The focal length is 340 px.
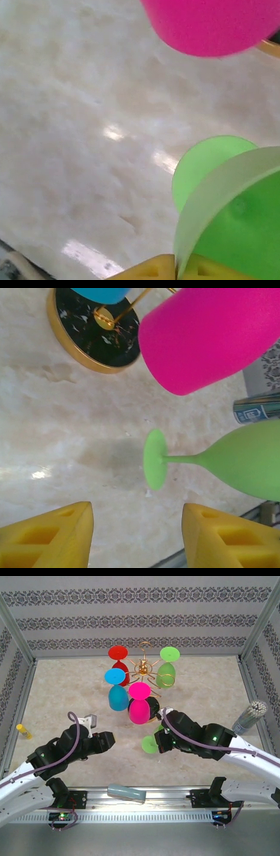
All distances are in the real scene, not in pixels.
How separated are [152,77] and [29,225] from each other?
19.9cm

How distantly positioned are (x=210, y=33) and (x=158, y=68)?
19.3 cm

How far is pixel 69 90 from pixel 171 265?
1.047ft

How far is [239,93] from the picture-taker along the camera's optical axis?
12.35 inches

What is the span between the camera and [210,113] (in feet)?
1.045

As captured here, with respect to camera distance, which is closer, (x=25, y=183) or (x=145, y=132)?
(x=145, y=132)

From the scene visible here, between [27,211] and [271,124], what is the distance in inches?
10.27

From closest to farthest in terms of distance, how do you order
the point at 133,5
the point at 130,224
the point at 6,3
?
the point at 130,224 < the point at 133,5 < the point at 6,3

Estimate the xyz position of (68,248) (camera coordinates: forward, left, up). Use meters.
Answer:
(0.338, 0.070, -0.107)

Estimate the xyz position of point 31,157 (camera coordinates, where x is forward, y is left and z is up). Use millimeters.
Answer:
(375, 116, -19)

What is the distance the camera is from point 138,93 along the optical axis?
348mm

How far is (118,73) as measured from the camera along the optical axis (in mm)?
362

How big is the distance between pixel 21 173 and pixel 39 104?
79 mm

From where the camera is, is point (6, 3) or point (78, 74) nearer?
point (78, 74)

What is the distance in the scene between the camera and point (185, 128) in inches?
12.76

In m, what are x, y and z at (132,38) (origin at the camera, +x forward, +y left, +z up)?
(0.365, 0.007, 0.108)

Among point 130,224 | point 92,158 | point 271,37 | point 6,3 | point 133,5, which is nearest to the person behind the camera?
point 271,37

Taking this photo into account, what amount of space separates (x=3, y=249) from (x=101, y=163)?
13.8cm

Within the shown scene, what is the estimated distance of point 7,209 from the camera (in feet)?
1.215

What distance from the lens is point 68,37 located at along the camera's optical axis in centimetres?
39.4

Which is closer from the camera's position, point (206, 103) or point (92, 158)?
point (206, 103)

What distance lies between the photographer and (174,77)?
0.339 m

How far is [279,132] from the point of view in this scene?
0.294 meters
